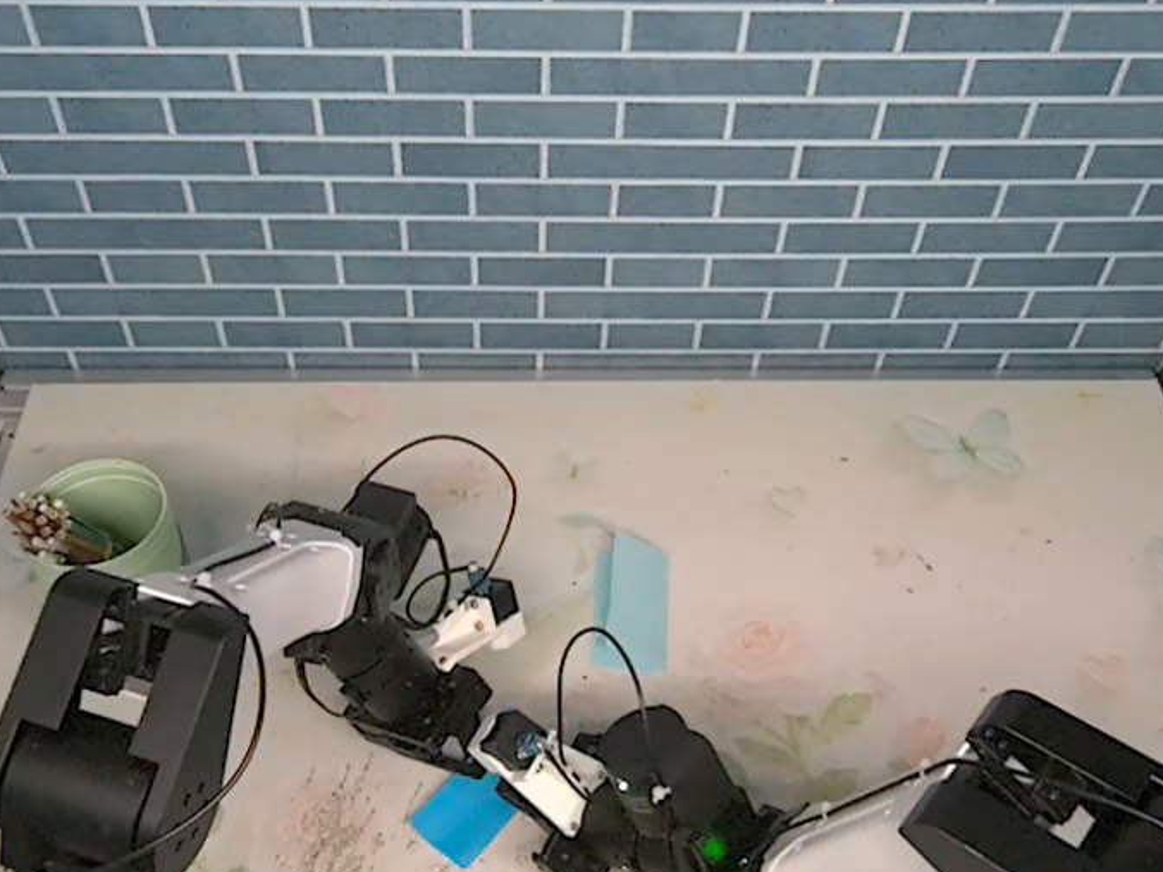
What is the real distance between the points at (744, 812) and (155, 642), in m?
0.379
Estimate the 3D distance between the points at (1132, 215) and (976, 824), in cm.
78.3
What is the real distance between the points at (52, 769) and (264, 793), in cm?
40.1
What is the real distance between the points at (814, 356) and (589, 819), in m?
0.594
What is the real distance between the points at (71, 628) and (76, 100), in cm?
61.4
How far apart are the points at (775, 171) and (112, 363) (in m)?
0.664
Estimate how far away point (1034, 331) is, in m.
1.231
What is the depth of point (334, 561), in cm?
73.9
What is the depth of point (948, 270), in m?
1.176
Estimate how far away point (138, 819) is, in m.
0.554
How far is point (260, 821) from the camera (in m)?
0.937
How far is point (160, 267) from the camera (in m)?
1.165
